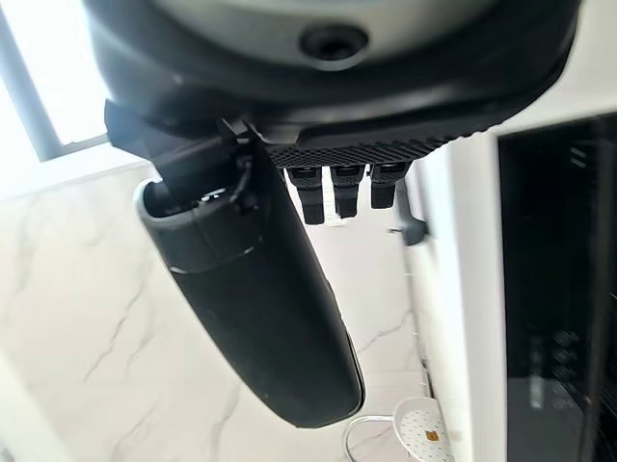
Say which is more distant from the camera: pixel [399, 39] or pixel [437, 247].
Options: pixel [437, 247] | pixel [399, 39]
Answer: pixel [437, 247]
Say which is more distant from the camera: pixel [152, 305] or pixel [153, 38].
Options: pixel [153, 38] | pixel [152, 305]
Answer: pixel [152, 305]
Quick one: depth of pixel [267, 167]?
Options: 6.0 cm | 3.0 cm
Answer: 6.0 cm
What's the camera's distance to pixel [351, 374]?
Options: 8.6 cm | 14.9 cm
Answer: 8.6 cm
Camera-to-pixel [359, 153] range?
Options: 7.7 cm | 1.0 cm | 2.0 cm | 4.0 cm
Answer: 7.7 cm
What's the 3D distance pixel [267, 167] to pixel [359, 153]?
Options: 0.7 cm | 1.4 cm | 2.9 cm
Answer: 2.9 cm
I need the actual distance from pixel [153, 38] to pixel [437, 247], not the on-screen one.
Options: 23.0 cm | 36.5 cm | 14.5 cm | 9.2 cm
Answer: 36.5 cm
